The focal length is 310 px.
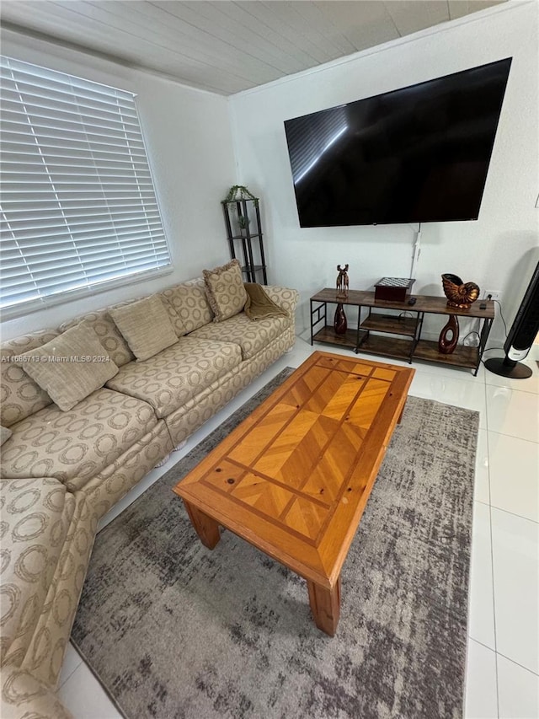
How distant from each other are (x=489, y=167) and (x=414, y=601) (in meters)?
2.76

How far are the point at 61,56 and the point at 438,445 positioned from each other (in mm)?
3295

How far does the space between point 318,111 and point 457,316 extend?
6.64 ft

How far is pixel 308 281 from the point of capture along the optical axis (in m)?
3.43

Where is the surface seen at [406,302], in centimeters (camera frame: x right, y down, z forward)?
(116, -48, 260)

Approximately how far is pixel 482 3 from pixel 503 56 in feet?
1.07

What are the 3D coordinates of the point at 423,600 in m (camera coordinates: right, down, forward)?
(0.58, 0.90, 1.15)

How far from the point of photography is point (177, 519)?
1.55 m

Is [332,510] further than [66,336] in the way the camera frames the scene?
No

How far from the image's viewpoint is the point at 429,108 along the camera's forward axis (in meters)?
2.05

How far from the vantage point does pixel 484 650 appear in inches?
40.4

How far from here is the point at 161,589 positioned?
127cm

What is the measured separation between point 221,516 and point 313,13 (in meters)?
2.74

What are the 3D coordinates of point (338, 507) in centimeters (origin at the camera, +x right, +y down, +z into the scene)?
(24, 52, 108)

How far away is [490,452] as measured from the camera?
1.74 metres

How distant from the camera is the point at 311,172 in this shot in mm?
2639

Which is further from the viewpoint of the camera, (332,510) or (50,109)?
(50,109)

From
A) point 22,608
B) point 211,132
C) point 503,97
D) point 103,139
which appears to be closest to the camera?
point 22,608

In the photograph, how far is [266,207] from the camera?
3.35 meters

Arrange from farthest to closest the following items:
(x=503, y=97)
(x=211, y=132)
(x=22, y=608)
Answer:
(x=211, y=132) → (x=503, y=97) → (x=22, y=608)

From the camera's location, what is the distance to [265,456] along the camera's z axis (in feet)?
4.35

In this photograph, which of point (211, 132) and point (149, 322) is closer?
point (149, 322)

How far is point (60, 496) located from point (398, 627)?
4.53 feet
